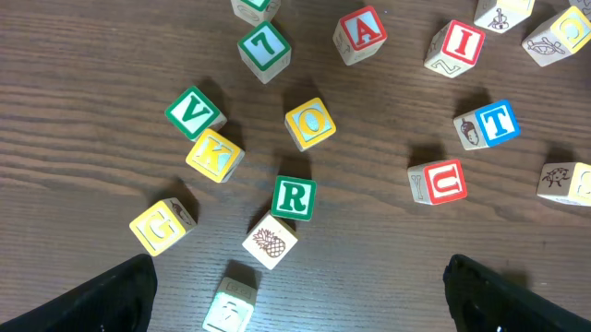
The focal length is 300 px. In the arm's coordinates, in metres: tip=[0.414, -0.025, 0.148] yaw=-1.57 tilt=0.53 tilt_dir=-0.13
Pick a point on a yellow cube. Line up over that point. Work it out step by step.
Yellow cube: pixel (214, 157)
Spot straight below the gripper: (282, 224)
Offset right in the picture ~ -0.050 m
Offset up in the picture ~ 0.048 m
Picture right, in the arm's axes = (cos(yaw), sin(yaw)) = (cos(-1.57), sin(-1.57)) = (0.001, -1.000)
Picture up, in the arm's axes = (-sin(yaw), cos(yaw)) = (1.000, 0.001)
Move = offset right * picture right + offset up * picture up = -0.050 * (0.001, -1.000) + 0.048 * (1.000, 0.001) = (0.048, 0.050) m
New position = tip + move = (0.414, -0.025) + (0.048, 0.050) = (0.462, 0.025) m
Length of the move = sqrt(0.048**2 + 0.050**2) = 0.069 m
Lined up before moving (within 0.02 m)? 0.069 >= 0.02, so no
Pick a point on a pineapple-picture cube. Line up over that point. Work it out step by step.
Pineapple-picture cube: pixel (271, 239)
Spot straight below the gripper: (282, 224)
Offset right in the picture ~ -0.008 m
Offset up in the picture ~ -0.011 m
Picture right, in the arm's axes = (cos(yaw), sin(yaw)) = (cos(-1.57), sin(-1.57)) = (0.001, -1.000)
Picture up, in the arm's axes = (-sin(yaw), cos(yaw)) = (1.000, 0.001)
Move = offset right * picture right + offset up * picture up = -0.008 * (0.001, -1.000) + (-0.011) * (1.000, 0.001) = (-0.011, 0.008) m
New position = tip + move = (0.414, -0.025) + (-0.011, 0.008) = (0.403, -0.017) m
Length of the move = sqrt((-0.011)**2 + 0.008**2) = 0.014 m
Lined up before moving (within 0.02 m)? 0.014 < 0.02, so yes
